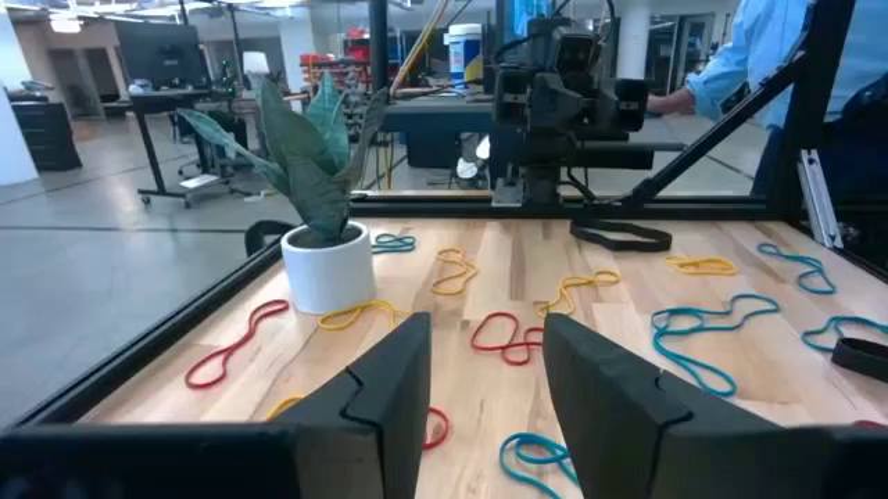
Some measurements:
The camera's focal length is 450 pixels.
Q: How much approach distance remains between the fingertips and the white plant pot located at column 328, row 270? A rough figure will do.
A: Still 13 inches.
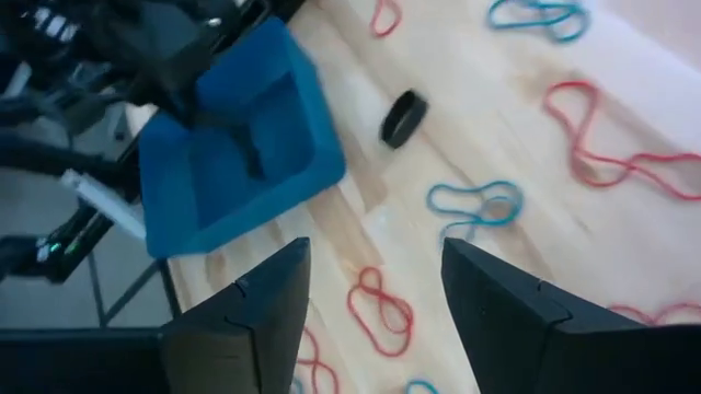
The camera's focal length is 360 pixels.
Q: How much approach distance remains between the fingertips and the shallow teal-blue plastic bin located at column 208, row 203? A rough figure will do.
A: Still 13 inches.
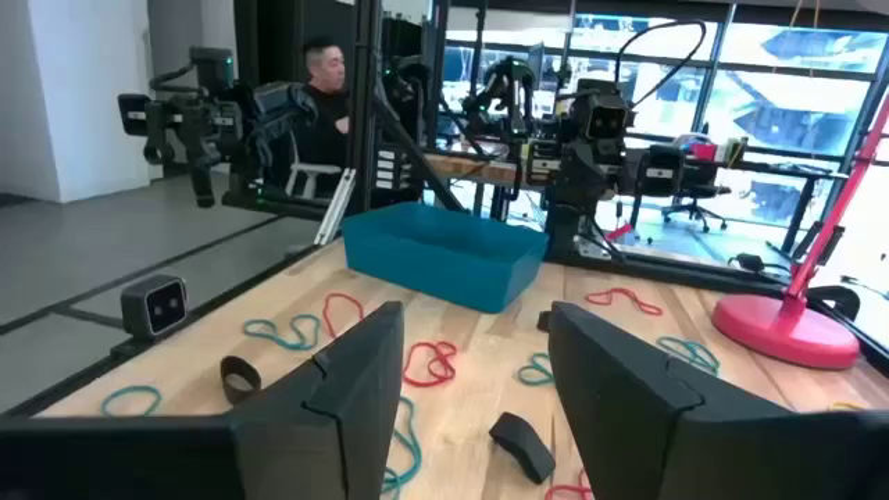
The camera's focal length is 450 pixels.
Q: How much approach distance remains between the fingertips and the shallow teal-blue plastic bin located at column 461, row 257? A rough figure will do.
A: Still 16 inches.
